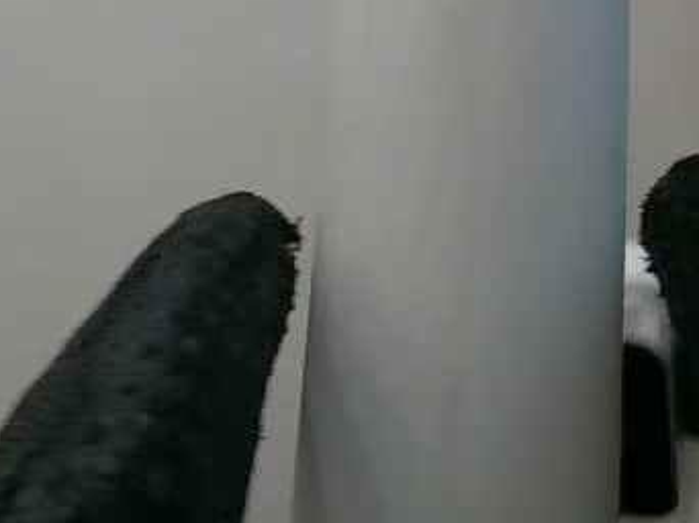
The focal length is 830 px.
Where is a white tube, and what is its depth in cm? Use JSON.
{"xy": [456, 474], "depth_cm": 8.1}
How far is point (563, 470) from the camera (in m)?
0.082
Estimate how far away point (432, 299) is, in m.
0.086
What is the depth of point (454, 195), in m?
0.088
